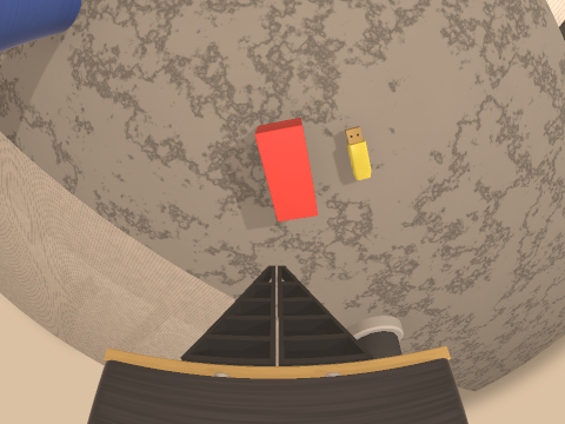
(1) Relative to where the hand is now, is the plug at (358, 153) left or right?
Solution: Right.
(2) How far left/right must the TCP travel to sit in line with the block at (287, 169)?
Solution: Right by 0.9 centimeters.
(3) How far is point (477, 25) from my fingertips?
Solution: 24.7 centimeters.
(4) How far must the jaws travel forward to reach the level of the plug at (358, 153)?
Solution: 11.2 centimeters.
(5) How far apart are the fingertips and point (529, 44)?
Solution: 29.9 centimeters.
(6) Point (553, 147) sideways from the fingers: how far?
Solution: Right by 32.0 centimeters.
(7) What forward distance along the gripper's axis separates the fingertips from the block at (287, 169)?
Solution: 10.1 centimeters.
